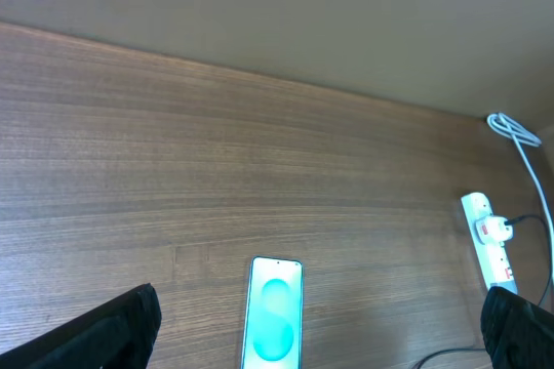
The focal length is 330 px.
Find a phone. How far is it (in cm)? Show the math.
Position in the image: (274, 312)
Endpoints: (246, 312), (300, 315)
Size in the image = √((300 - 246)² + (315 - 312)²) = 54 px
Actual size ≈ 6.8 cm
Depth = focal length · actual size / size in the image = 330 · 6.8 / 54 = 41.6 cm
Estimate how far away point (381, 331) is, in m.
0.47
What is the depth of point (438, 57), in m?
0.59
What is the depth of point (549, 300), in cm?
67.7
